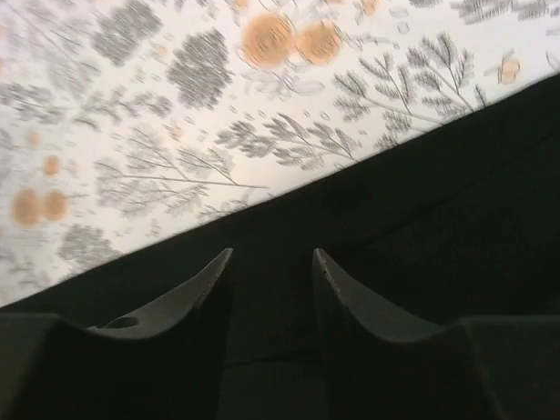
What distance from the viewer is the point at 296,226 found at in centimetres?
25.3

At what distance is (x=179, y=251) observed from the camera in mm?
285

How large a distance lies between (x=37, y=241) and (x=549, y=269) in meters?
0.417

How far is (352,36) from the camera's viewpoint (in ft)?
0.806

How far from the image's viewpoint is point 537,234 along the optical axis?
0.674 feet

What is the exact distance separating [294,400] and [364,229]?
13.1 centimetres

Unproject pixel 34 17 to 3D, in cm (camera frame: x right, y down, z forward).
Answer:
(-24.8, -19.4, 35.5)

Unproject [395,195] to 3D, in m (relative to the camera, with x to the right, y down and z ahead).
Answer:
(0.075, -0.009, 0.232)

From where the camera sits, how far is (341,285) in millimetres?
103

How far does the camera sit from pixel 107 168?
0.317m

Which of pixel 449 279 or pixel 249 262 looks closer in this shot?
pixel 449 279

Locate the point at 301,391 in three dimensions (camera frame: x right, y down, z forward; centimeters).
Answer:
(1.5, 12.7, 24.9)

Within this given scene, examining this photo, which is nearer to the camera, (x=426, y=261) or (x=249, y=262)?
(x=426, y=261)

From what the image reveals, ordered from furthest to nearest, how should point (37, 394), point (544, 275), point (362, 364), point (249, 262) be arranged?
point (249, 262) → point (544, 275) → point (362, 364) → point (37, 394)

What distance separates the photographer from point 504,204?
8.31 inches

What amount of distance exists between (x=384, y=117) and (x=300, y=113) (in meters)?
0.059

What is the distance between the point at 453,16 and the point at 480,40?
0.075 feet

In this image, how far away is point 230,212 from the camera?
0.899ft

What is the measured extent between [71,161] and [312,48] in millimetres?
243

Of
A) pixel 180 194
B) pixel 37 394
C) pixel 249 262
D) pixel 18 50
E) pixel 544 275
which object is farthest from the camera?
pixel 18 50

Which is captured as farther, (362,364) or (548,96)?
(548,96)

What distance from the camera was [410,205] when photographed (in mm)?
229

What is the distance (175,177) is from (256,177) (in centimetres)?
7.2
